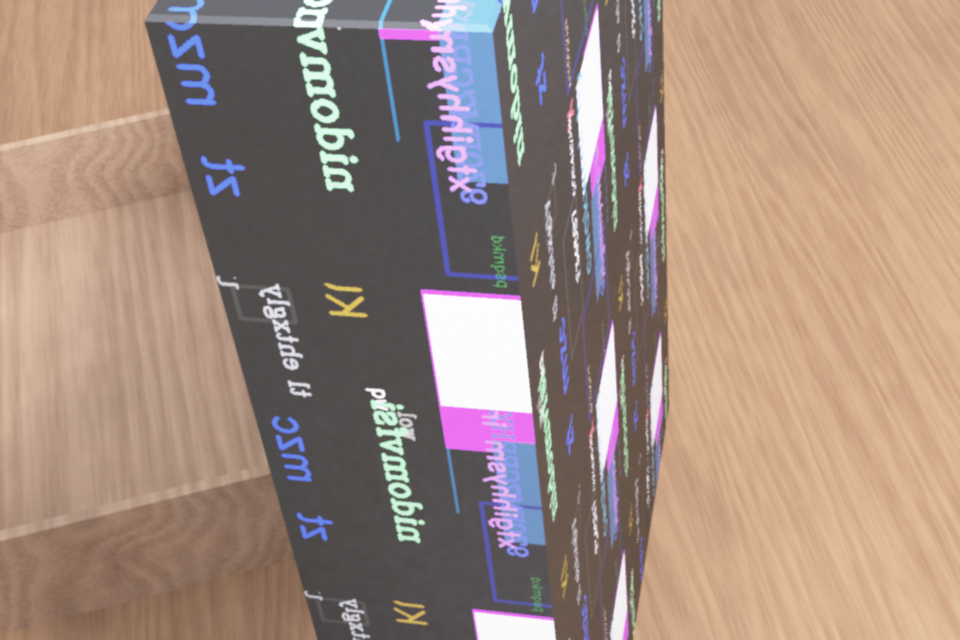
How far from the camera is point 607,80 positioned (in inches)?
13.41

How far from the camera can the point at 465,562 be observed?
12.19 inches

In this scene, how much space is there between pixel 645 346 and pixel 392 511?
0.559ft

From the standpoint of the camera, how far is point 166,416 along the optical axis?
1.862 ft

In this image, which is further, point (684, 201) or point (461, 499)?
point (684, 201)

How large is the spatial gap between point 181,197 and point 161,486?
0.531 ft

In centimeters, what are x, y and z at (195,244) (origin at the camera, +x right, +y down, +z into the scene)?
(-11.6, -3.1, 63.8)

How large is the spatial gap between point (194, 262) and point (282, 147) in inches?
15.51

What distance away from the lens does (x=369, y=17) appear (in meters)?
0.23

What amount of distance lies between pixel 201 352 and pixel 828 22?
0.33 metres

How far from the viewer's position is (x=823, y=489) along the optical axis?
51.9cm

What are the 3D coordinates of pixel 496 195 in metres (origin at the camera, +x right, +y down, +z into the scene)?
(0.003, -0.019, 0.243)

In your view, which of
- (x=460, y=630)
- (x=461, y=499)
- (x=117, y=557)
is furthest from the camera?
(x=117, y=557)

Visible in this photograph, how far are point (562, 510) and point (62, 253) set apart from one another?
0.38 meters

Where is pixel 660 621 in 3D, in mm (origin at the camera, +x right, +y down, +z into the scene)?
(56, 93, 487)

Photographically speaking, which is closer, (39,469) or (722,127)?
(39,469)

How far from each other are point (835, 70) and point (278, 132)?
19.31 inches

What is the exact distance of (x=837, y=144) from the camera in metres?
0.65

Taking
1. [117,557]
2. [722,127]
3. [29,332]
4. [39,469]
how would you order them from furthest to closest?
[722,127], [29,332], [39,469], [117,557]

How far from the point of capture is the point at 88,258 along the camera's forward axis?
0.64 m

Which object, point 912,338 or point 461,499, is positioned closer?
point 461,499

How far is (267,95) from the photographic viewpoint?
23.8 cm

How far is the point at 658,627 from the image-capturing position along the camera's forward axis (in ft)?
1.59
